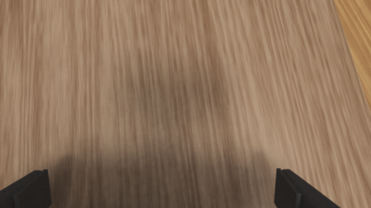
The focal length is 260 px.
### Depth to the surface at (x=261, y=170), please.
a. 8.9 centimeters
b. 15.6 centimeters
b

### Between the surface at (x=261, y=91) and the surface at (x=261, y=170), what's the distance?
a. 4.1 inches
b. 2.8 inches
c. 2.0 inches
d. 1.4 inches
c

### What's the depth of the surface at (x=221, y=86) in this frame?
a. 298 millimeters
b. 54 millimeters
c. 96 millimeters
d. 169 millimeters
d

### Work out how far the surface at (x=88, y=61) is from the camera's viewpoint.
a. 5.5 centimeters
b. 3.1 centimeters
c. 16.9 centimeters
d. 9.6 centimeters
c

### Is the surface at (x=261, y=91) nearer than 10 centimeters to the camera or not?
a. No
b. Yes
a

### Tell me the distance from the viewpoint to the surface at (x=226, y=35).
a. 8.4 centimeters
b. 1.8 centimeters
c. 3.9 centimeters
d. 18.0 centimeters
d

